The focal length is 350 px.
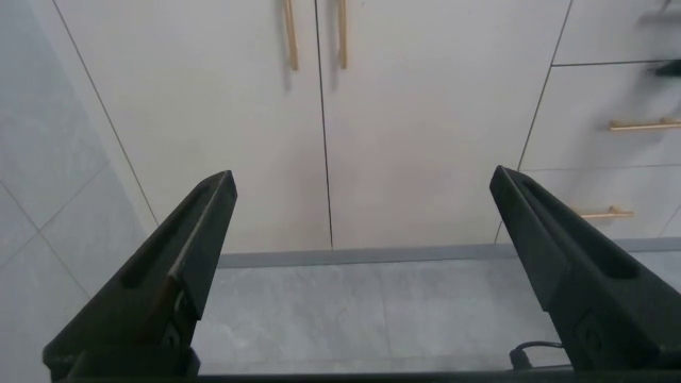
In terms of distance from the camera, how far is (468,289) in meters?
0.880

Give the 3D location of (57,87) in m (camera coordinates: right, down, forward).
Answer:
(-0.439, -0.166, 0.540)

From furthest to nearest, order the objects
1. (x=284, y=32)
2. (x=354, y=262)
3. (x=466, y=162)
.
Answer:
(x=354, y=262) > (x=466, y=162) > (x=284, y=32)

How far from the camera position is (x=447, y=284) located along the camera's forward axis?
897mm

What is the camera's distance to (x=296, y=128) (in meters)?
0.637

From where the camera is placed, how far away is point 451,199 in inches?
30.20

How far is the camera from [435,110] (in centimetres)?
62.8

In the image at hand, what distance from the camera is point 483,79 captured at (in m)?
0.596

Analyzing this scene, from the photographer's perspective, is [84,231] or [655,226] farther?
[655,226]

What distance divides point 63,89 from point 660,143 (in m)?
1.097

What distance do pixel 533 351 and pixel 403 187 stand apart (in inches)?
18.27

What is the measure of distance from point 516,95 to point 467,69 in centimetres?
11.1

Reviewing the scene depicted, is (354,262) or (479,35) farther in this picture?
(354,262)

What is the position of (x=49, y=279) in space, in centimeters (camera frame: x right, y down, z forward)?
(-43.1, 12.7, 51.2)

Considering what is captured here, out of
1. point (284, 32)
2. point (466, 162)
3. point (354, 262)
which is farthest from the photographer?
point (354, 262)

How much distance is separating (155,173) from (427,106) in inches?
21.11

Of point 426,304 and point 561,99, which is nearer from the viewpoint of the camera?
point 561,99

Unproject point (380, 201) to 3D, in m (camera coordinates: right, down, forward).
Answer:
(0.090, 0.016, 0.762)

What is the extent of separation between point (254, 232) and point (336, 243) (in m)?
0.194

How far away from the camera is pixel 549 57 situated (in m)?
0.578

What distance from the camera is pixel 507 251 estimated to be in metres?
0.929

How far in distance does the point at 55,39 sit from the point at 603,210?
111.6 cm

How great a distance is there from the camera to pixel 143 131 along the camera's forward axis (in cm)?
62.6
